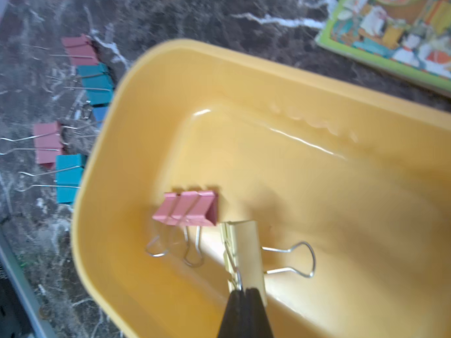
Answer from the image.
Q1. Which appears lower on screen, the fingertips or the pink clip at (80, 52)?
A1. the fingertips

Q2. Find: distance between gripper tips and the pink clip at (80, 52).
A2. 31.1 cm

